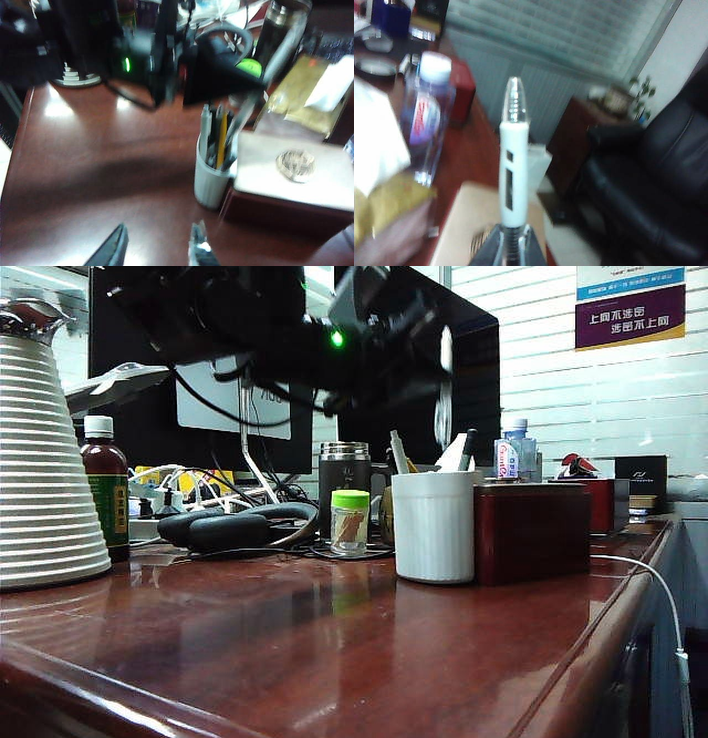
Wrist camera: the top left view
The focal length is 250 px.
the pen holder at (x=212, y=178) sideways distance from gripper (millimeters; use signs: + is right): 45
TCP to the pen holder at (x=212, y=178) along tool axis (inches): 7
